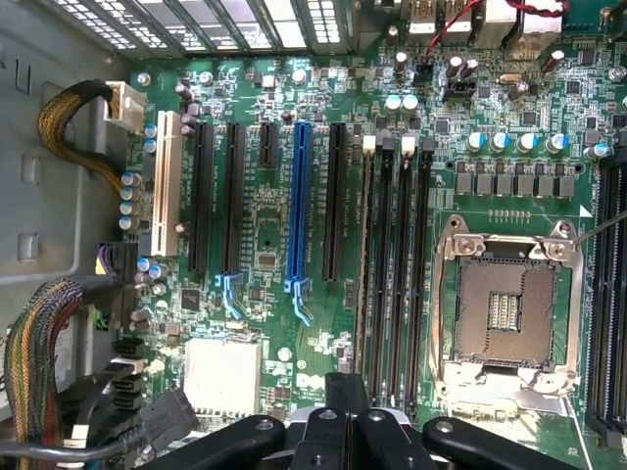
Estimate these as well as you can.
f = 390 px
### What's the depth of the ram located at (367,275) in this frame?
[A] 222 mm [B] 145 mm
A

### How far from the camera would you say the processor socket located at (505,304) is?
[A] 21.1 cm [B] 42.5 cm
A

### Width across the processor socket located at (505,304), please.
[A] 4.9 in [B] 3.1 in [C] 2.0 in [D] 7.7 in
B

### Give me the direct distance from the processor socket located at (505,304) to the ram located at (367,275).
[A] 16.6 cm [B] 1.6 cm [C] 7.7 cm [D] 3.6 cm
C

